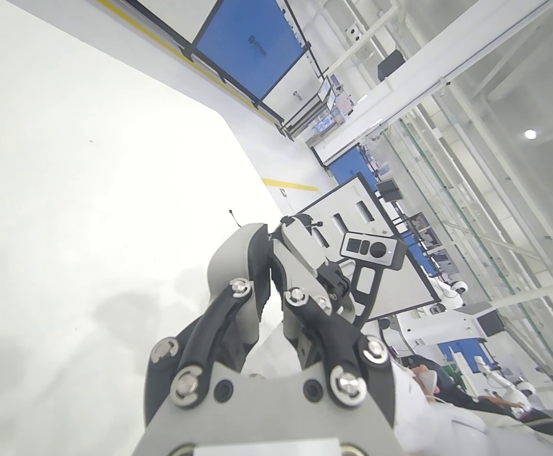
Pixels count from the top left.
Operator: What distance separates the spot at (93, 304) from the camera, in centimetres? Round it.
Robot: About 19 centimetres
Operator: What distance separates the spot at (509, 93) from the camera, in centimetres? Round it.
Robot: About 301 centimetres
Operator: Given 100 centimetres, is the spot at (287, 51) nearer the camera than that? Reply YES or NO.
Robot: NO
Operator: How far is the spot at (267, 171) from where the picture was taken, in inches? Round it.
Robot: About 91 inches
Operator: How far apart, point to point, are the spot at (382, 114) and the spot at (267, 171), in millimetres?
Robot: About 2181 millimetres
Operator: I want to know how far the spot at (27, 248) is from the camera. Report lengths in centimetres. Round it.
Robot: About 17 centimetres
